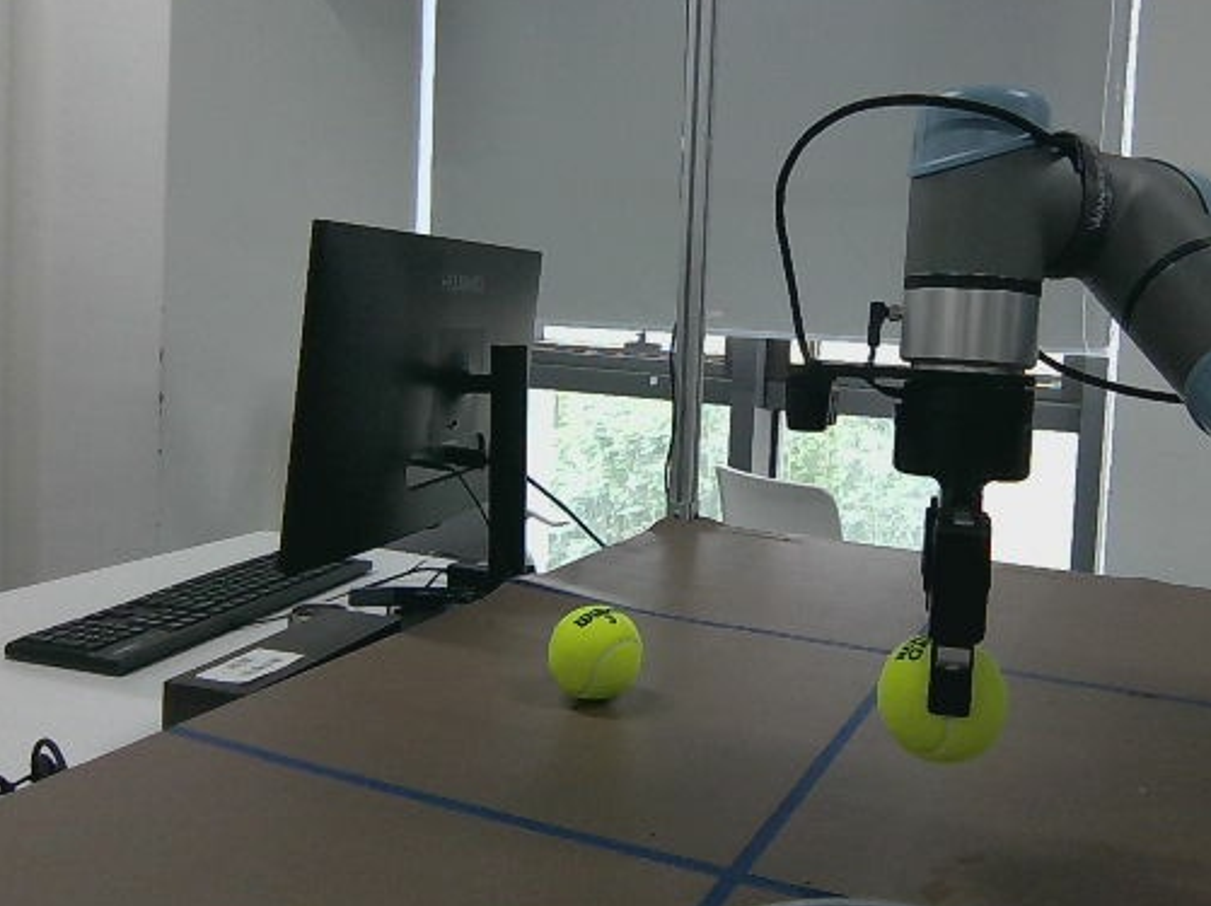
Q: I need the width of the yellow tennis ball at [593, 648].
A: 66 millimetres.
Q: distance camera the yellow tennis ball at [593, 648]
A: 796 millimetres.
